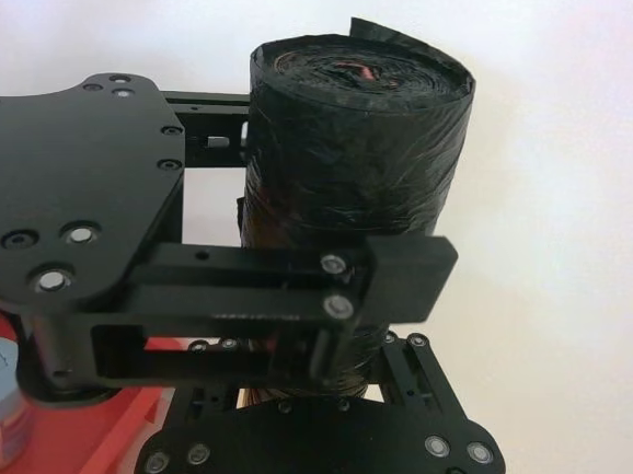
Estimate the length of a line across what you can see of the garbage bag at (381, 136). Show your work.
Physical size ≈ 5.0 cm
Opposite edges: (249, 130), (464, 141)
Size in pixels = √((464 - 249)² + (141 - 130)²) = 215 px
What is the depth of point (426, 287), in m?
0.086
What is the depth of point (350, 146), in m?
0.088
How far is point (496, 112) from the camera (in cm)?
20.0
